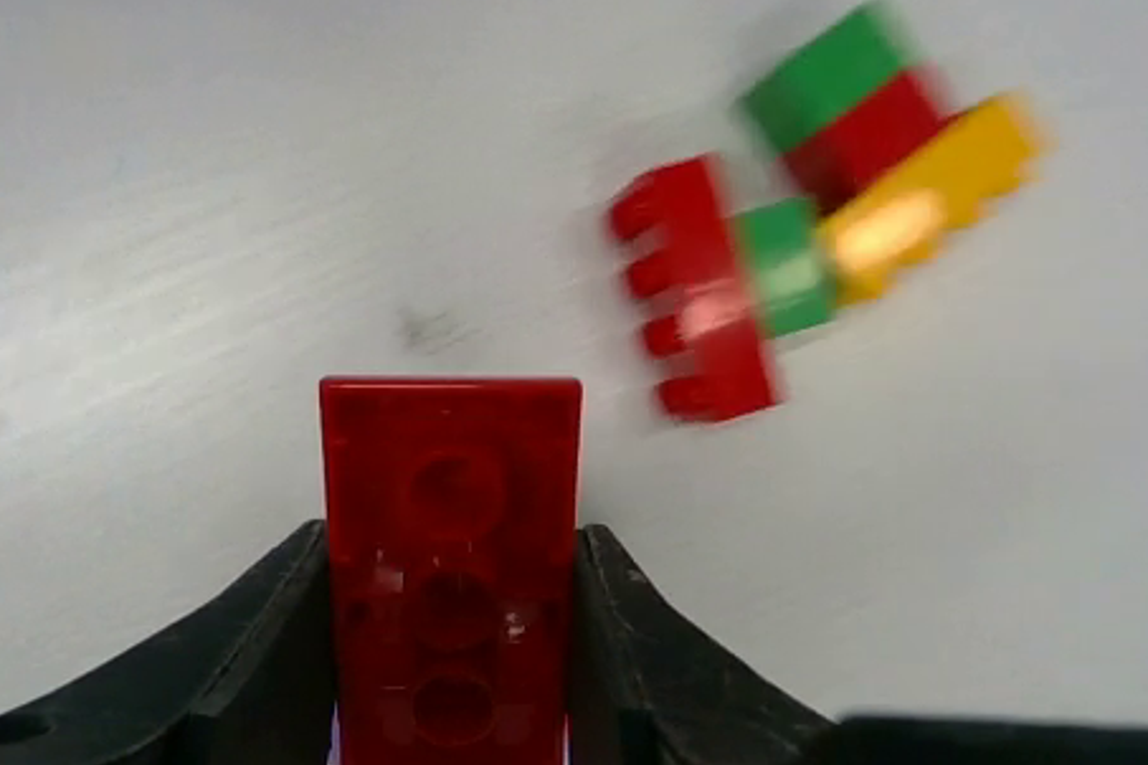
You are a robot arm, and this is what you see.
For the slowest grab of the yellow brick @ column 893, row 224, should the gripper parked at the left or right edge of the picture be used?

left

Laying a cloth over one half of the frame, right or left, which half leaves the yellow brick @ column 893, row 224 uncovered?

left

